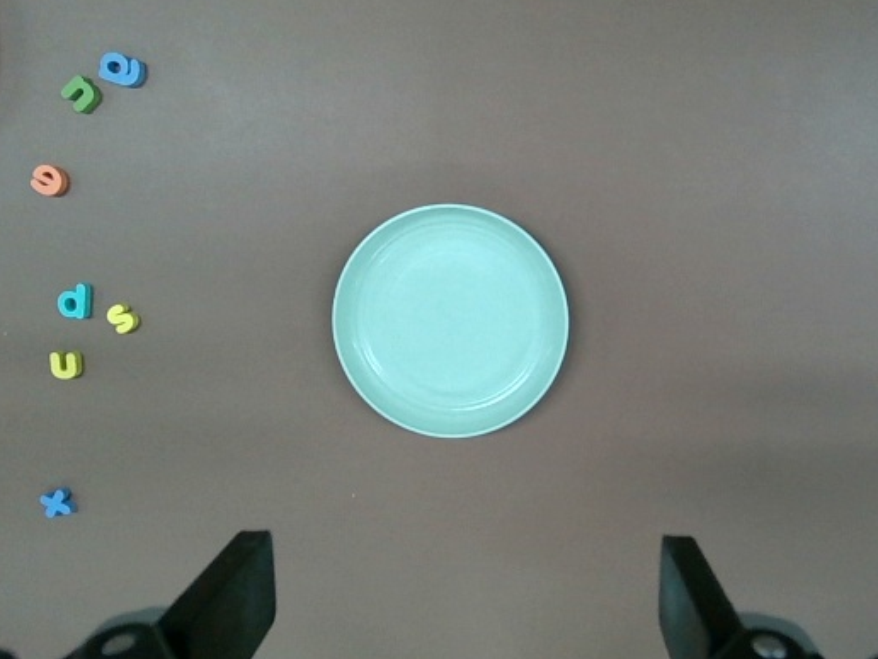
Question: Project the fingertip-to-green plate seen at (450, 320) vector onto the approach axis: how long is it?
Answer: 16.2 inches

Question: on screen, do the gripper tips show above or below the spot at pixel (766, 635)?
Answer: above

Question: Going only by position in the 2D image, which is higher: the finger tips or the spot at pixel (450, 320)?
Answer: the spot at pixel (450, 320)

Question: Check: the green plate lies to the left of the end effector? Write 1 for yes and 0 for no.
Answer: 1

